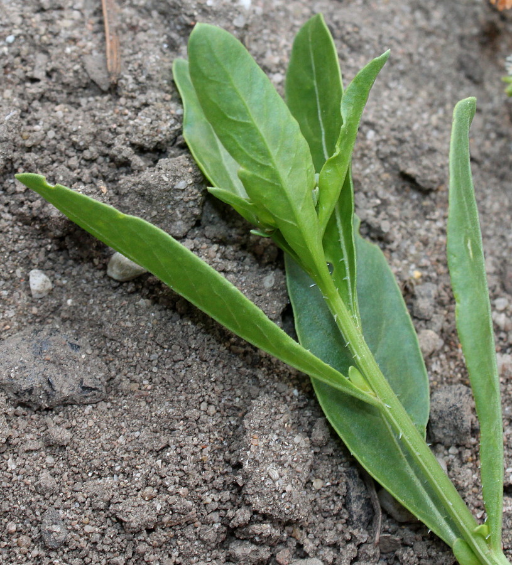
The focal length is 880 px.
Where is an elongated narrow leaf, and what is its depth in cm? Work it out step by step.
Position in the image: (475, 314)
Endpoints: (457, 104), (497, 547)
Span in pixels = √((497 − 457)² + (547 − 104)²) = 445 px
Physical span ≈ 5.7 cm
Depth = focal length × physical span / span in pixels = 880 × 5.7 / 445 = 11.3 cm
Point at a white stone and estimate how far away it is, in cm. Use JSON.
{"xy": [123, 268], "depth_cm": 11.9}
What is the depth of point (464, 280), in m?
0.113
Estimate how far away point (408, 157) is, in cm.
13.8
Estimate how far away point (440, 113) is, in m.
0.144
